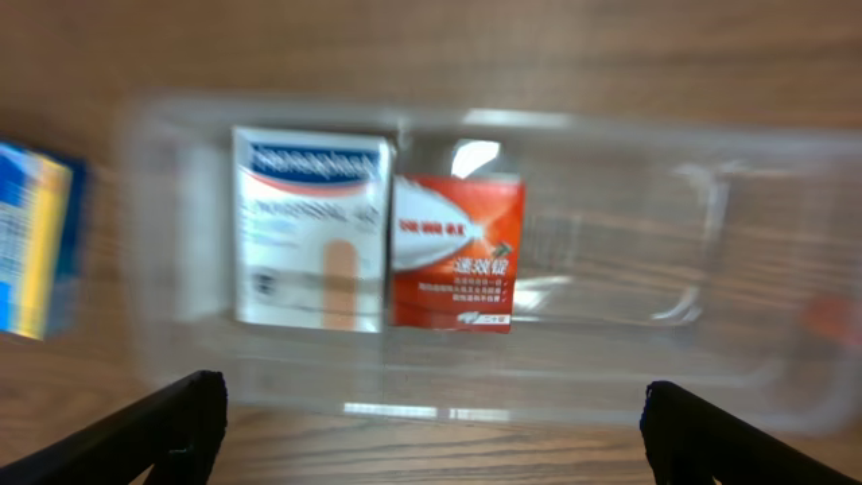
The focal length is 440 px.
(1) How much more forward travel do the fingers need to be level with the container at (687, 283)? Answer in cm. A rough figure will do.
Solution: 14 cm
(2) If you want to line up with the container at (687, 283), is it a left or a right move?
Solution: right
